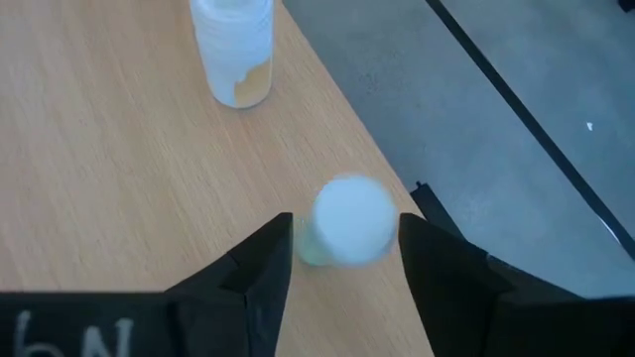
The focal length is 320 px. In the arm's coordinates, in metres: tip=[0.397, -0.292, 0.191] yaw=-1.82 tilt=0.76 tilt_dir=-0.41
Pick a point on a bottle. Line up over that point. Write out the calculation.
Bottle: at (232, 21)
Going straight down, the gripper lands at: (349, 231)
Gap right in the image ≈ -0.045 m
Gap up in the image ≈ 0.072 m
Image right, in the arm's axes = (cos(yaw), sin(yaw)) = (cos(-1.82), sin(-1.82)) = (-0.247, -0.969)
Image up, in the arm's axes = (-sin(yaw), cos(yaw)) = (0.969, -0.247)
Move = gap right × image right + gap up × image up = -0.045 × (-0.247, -0.969) + 0.072 × (0.969, -0.247) = (0.081, 0.026) m
New position = tip + move = (0.397, -0.292) + (0.081, 0.026) = (0.478, -0.266) m
Length of the move = √(0.081² + 0.026²) = 0.085 m
Lined up to begin with (within 0.02 m)? 0.085 ≥ 0.02, so no
